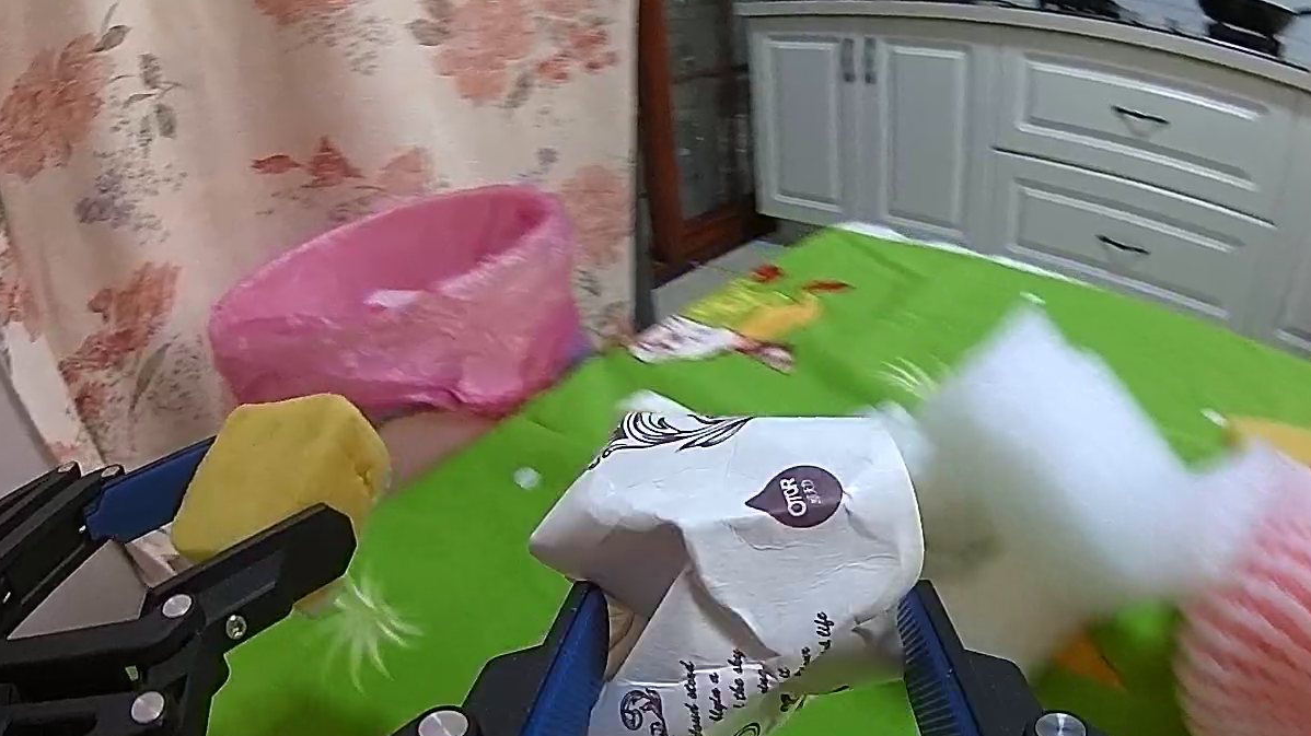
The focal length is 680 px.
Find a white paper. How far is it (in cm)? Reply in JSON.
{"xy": [763, 548], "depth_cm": 10.3}
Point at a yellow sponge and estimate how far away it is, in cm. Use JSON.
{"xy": [277, 458], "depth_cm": 13.7}
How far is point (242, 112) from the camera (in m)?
0.373
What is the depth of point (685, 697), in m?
0.099
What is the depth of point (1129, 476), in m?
0.165
